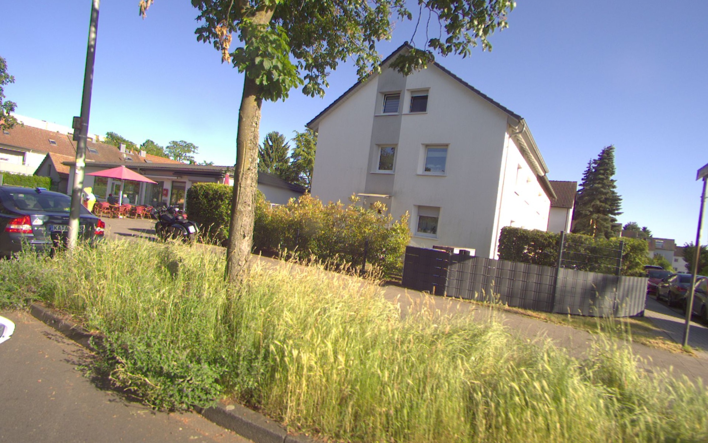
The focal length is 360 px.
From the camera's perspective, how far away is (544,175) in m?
23.9

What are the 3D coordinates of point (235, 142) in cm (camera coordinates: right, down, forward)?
(-145, -103, 438)

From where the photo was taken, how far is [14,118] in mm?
19010

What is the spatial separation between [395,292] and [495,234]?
28.1 feet

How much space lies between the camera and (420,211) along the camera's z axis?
56.3 feet

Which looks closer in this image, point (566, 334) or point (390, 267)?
point (566, 334)

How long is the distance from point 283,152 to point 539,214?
55394 mm

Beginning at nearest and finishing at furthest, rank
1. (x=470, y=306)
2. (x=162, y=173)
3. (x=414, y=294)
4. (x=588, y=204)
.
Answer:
(x=470, y=306), (x=414, y=294), (x=162, y=173), (x=588, y=204)

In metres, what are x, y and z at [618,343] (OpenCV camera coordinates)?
(4.72, 1.93, 6.53)

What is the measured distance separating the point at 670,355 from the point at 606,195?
149 feet

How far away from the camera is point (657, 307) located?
46.0 ft

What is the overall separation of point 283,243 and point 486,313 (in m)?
7.13

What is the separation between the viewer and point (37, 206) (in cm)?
690

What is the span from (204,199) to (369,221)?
661cm

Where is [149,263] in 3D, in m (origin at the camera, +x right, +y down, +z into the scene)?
(-3.05, 0.45, 5.38)

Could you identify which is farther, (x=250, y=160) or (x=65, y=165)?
(x=65, y=165)

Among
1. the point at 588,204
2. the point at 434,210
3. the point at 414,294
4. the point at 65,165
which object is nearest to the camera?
the point at 414,294

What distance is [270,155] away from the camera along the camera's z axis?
70857mm

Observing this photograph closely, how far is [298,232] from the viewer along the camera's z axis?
37.5 ft

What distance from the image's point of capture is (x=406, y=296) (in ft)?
26.7

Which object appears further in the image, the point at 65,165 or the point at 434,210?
the point at 65,165

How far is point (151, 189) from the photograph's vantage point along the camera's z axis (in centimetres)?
2563

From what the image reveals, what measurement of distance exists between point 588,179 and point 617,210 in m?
4.80
